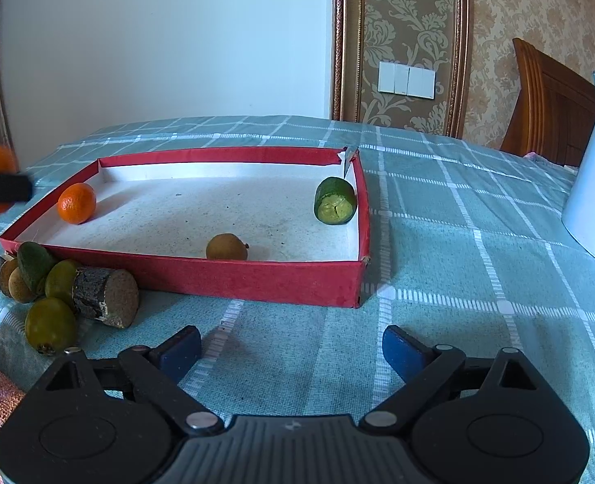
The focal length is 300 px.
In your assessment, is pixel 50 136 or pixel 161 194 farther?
pixel 50 136

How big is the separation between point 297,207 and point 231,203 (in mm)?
62

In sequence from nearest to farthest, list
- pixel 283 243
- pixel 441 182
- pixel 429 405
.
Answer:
pixel 429 405, pixel 283 243, pixel 441 182

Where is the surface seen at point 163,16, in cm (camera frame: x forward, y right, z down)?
(65.2, -38.8, -67.5)

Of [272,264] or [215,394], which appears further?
[272,264]

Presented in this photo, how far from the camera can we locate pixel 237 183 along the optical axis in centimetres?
31.1

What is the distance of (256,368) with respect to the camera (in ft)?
0.465

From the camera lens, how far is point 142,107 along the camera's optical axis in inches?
31.75

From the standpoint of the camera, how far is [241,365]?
0.142 metres

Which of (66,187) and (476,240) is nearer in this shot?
(476,240)

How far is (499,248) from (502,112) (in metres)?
0.923

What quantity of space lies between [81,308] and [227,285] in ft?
0.299

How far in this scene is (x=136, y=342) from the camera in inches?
5.87

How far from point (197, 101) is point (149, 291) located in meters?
0.809

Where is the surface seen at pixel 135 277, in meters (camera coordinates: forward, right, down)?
(0.174, -0.103, 0.021)

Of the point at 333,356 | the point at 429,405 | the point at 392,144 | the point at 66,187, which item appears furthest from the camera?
the point at 392,144

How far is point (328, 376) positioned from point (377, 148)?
380 millimetres

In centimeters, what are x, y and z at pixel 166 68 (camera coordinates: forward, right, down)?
(74.8, -38.7, -52.7)

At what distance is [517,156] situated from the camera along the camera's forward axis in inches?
20.36

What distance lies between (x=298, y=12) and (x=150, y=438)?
947 mm

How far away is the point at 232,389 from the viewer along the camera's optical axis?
0.426 feet

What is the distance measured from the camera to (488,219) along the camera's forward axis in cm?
27.5

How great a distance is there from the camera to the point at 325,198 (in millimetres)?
232
